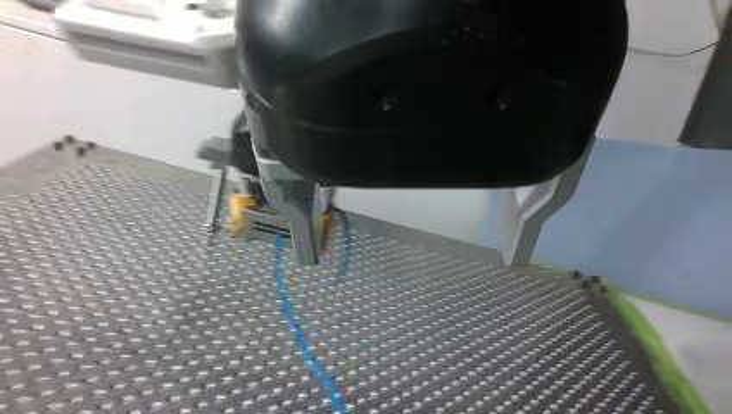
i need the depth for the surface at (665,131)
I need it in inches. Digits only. 47.1
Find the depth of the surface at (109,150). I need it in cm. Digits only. 74.0
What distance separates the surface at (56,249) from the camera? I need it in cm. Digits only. 50.5
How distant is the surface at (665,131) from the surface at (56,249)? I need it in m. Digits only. 1.213
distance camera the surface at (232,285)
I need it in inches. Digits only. 21.0
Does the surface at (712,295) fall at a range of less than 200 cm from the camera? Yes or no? yes
